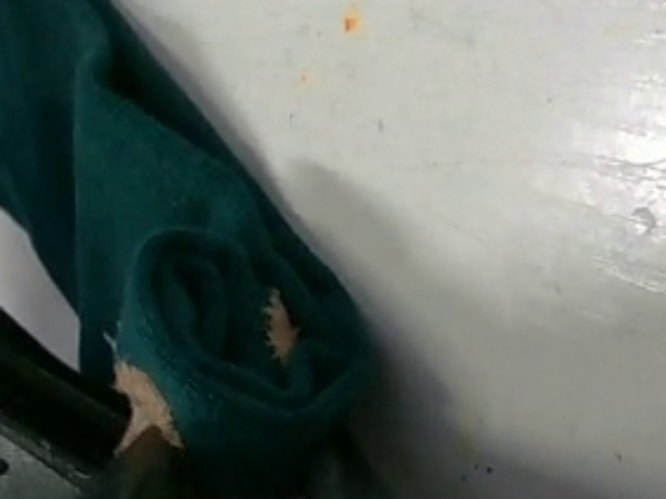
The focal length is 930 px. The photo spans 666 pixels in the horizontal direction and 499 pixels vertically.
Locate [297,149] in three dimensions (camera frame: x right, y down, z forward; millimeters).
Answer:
(-5, -14, 137)

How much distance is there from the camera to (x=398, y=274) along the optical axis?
12.5 cm

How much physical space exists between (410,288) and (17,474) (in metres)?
0.083

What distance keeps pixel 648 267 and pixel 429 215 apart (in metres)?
0.032

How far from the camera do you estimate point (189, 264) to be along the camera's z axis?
135mm

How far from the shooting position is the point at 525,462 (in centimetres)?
11.4

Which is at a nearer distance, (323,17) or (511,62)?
(511,62)

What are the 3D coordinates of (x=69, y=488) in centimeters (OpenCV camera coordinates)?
(-4.6, 4.1, 15.6)

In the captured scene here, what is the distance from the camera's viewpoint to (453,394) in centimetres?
12.2

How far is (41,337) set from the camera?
28.1cm

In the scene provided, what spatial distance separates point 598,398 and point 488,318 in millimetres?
17

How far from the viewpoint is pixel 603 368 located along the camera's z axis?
10.0 cm

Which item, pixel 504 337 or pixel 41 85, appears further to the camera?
pixel 41 85

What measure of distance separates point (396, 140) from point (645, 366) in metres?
0.042

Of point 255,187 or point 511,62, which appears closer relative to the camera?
point 511,62

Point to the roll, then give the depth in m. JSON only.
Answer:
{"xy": [229, 340], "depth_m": 0.134}

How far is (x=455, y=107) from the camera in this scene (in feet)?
0.356

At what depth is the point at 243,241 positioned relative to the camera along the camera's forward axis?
14.1 centimetres
